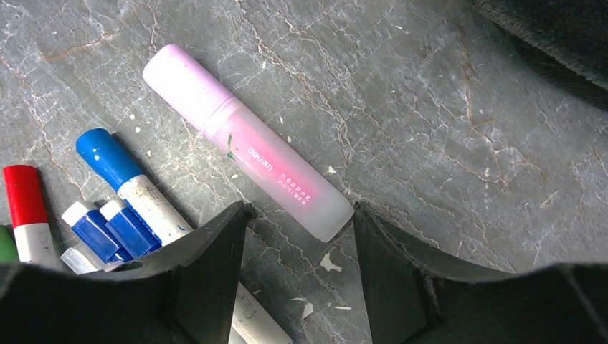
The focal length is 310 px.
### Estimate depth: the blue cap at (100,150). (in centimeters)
That's 14.2 centimeters.

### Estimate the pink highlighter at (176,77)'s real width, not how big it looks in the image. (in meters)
About 0.022 meters across.

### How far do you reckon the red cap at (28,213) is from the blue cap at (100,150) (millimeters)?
Roughly 46 millimeters.

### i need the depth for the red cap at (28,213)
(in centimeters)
About 14.4 centimeters from the camera.

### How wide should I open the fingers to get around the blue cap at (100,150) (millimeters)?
Looks like 16 millimeters.

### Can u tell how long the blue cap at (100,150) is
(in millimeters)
My estimate is 30 millimeters.

